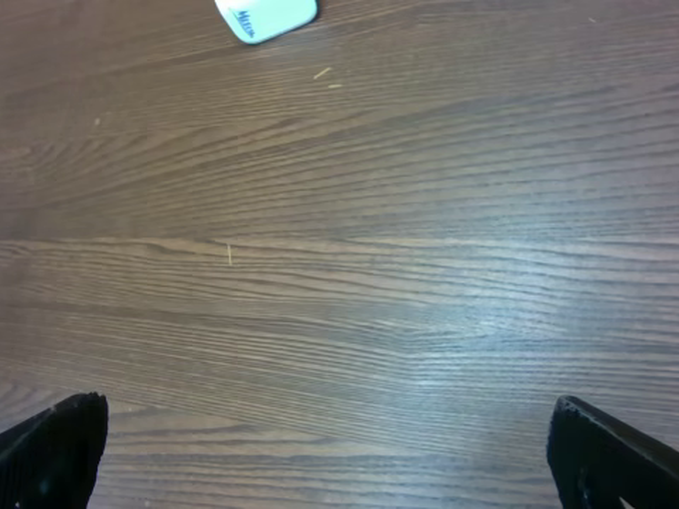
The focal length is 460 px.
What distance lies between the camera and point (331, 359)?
38.0cm

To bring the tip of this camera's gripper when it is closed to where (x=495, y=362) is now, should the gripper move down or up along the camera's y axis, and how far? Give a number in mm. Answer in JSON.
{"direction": "down", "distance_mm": 45}

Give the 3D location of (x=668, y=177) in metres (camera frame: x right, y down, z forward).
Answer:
(0.233, -0.055, 0.330)

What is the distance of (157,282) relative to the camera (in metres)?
0.456

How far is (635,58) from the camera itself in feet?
1.161

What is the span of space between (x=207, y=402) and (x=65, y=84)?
0.451 m

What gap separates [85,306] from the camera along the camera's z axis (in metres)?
0.480

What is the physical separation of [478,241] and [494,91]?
129mm

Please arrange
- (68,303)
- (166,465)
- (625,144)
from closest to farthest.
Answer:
(625,144) → (166,465) → (68,303)

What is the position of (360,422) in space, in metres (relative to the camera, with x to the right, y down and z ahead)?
(0.016, 0.132, 0.362)

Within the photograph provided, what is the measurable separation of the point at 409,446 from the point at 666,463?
0.990 ft

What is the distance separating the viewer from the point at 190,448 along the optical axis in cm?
40.5

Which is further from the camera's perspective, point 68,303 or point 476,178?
point 68,303

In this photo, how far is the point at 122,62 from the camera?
0.543 m

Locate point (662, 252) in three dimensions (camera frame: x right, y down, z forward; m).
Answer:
(0.222, -0.001, 0.321)

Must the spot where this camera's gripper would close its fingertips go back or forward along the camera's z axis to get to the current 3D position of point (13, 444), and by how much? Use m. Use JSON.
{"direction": "back", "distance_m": 0.027}

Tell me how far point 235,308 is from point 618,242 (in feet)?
1.027

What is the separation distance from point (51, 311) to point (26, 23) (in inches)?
17.10

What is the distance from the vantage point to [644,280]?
320 mm

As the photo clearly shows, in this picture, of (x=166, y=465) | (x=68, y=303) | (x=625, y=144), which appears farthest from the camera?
(x=68, y=303)

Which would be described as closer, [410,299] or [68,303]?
[410,299]

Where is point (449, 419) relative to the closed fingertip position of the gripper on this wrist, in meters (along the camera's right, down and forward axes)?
(0.084, 0.087, 0.246)

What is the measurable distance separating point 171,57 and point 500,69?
36.0cm

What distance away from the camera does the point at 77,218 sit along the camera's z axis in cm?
51.2

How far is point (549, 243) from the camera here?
345mm

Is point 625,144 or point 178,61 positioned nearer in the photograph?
point 625,144

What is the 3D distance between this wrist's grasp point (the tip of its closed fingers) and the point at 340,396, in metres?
0.288
